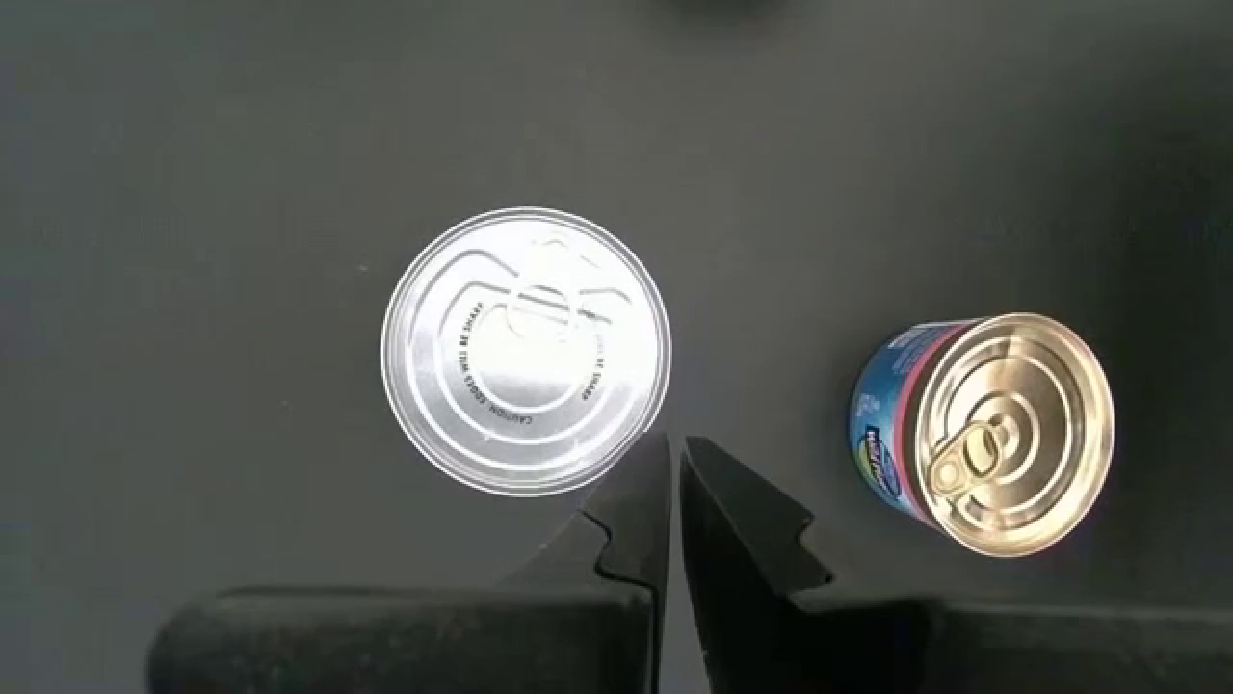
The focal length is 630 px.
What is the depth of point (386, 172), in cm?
20.3
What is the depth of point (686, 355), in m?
0.232
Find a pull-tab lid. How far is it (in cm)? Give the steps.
Position in the image: (524, 340)
Endpoints: (423, 452), (626, 249)
Span in the image = √((626 − 423)² + (452 − 249)²) = 287 px
Physical span ≈ 8.3 cm
Depth = focal length × physical span / span in the image = 630 × 8.3 / 287 = 18.2 cm
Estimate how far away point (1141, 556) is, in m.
0.294
